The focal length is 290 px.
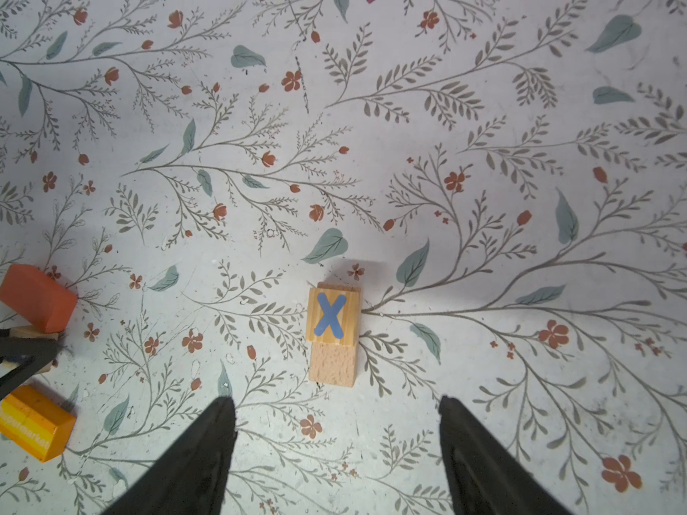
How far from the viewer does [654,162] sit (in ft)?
0.580

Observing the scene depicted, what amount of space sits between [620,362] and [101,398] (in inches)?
14.12

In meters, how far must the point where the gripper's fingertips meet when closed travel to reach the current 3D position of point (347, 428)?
0.113

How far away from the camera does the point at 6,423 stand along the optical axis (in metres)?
0.221

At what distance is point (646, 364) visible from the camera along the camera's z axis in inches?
6.67

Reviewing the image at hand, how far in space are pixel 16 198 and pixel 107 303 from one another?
140mm

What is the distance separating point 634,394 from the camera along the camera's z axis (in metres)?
0.169

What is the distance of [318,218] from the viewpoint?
20.8 centimetres

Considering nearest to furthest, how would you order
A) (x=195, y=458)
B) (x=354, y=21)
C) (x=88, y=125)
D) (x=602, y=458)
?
(x=195, y=458), (x=602, y=458), (x=354, y=21), (x=88, y=125)

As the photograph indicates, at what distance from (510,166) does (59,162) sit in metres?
0.372

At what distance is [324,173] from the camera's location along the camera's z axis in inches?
8.28

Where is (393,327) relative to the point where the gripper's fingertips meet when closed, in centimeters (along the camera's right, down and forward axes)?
(3.6, -0.5, 9.8)

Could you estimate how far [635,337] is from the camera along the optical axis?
171mm

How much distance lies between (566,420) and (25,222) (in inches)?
17.41

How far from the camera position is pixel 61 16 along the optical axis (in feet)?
0.872

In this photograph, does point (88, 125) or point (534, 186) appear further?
point (88, 125)

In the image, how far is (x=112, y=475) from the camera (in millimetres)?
219

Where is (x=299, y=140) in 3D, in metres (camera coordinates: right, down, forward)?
(-0.034, -0.083, 0.215)

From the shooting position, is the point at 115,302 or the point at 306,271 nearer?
the point at 306,271

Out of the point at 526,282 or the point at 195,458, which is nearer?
the point at 195,458

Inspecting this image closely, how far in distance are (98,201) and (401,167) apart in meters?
0.254

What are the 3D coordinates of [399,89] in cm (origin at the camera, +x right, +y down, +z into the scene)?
(4.0, -11.4, 20.6)

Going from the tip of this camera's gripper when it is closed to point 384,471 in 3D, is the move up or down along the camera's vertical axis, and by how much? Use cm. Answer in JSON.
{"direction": "down", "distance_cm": 7.9}

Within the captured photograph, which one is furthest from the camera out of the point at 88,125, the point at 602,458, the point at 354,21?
the point at 88,125

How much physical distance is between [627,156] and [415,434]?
0.208m

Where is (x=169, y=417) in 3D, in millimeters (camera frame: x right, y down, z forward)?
(-130, 111, 215)

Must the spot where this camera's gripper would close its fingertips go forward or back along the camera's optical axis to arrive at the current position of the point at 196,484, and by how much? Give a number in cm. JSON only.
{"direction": "back", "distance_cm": 2.4}
